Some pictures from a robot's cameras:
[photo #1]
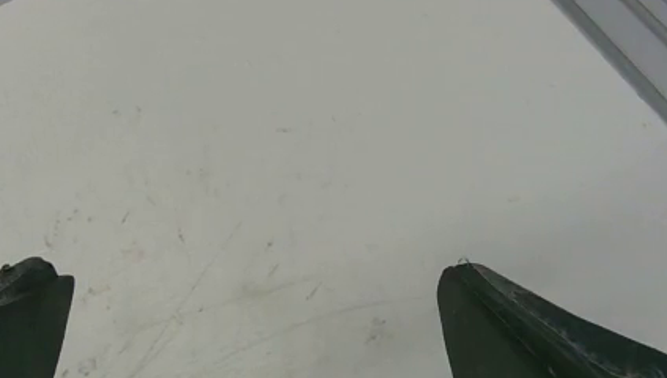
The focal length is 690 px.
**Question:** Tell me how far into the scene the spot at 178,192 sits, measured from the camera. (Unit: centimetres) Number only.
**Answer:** 40.2

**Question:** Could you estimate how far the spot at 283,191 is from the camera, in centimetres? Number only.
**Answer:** 38.9

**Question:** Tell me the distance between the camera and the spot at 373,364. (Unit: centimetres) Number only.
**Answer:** 33.1

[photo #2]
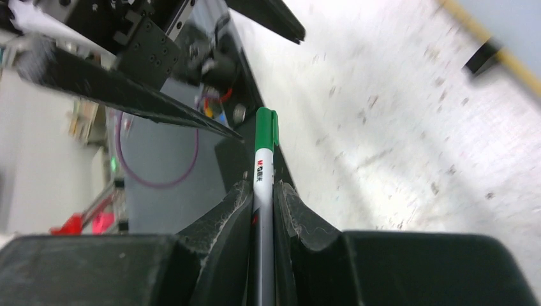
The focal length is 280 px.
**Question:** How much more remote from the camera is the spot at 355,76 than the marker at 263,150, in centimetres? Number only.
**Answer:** 21.0

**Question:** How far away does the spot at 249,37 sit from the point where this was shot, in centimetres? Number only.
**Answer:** 51.0

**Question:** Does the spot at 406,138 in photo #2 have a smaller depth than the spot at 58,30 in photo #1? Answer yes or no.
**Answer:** yes

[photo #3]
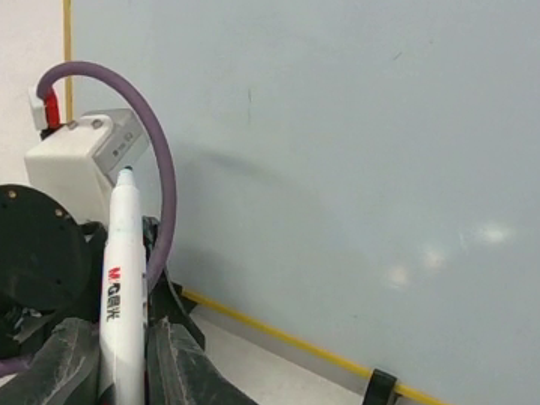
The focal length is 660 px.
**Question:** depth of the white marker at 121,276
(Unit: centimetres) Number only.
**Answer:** 14.1

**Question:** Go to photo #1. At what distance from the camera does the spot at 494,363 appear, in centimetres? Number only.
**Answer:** 11.8

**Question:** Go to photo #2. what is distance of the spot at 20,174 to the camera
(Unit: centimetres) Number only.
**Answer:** 200.6

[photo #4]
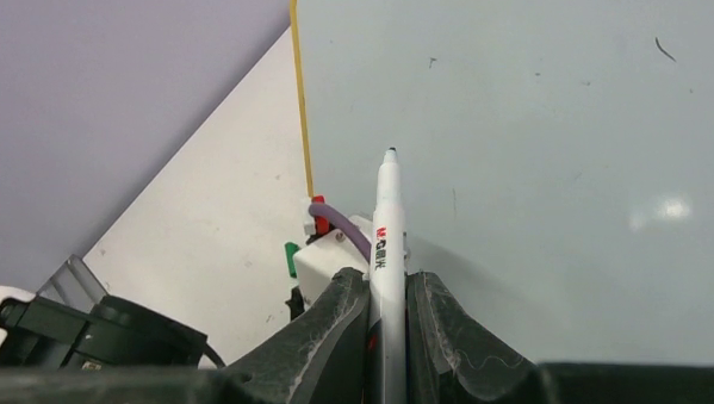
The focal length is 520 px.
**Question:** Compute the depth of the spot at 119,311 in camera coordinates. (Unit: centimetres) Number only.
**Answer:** 26.1

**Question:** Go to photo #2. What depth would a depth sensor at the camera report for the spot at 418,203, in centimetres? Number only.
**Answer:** 29.1

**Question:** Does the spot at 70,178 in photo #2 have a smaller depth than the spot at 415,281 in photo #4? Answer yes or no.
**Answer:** no

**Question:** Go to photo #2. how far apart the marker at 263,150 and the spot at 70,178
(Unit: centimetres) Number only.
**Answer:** 262.5

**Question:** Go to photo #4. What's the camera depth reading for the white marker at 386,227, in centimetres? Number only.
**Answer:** 15.0

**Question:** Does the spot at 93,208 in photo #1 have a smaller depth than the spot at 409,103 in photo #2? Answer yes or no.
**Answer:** no

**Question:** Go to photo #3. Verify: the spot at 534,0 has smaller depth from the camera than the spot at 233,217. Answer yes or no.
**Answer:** yes

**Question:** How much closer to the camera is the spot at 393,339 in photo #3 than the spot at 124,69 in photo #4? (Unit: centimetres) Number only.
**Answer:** 35.8

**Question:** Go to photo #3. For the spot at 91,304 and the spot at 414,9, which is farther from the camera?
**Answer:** spot at 414,9

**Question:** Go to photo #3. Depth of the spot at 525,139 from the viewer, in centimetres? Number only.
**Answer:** 31.7

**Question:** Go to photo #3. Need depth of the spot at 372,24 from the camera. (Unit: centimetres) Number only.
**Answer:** 33.8

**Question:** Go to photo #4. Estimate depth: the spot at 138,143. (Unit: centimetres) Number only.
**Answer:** 78.1

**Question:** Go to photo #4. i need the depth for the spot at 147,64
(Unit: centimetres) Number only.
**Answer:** 75.0

